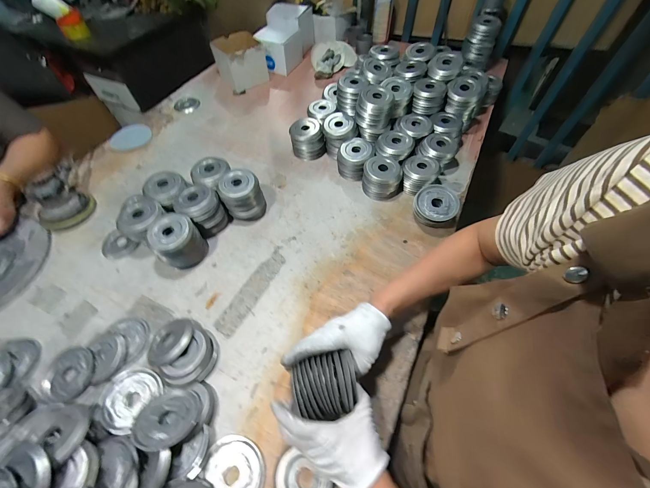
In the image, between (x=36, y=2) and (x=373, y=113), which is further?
(x=36, y=2)

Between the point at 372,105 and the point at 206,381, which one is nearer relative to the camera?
the point at 206,381

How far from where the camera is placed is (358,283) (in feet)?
1.76

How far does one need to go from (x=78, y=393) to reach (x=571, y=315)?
0.66m

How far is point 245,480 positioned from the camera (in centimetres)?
37.7

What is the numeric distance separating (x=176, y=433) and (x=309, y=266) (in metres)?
0.33

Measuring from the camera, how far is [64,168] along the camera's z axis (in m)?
0.69

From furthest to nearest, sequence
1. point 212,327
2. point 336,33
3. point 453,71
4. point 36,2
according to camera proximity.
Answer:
point 36,2 > point 336,33 > point 453,71 > point 212,327

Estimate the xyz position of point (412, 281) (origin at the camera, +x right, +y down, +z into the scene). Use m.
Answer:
(0.138, 0.059, 0.428)

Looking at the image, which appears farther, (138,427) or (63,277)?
(63,277)

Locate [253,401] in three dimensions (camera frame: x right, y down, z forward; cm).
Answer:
(-11.3, 24.8, 43.1)

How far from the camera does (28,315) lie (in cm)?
53.5

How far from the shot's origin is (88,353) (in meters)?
0.47

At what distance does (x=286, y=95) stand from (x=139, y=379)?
95.8 cm

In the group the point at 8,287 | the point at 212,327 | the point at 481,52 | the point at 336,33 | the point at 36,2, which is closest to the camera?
the point at 212,327

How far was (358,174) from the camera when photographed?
0.68 metres

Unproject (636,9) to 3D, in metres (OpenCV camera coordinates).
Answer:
(1.100, -0.828, 0.963)

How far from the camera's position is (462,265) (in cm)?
42.5

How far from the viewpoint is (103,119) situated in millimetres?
1733

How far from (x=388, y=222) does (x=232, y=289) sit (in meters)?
0.37

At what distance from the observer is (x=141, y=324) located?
50.7cm

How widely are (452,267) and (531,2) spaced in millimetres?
1262

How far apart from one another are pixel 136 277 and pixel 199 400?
0.30m
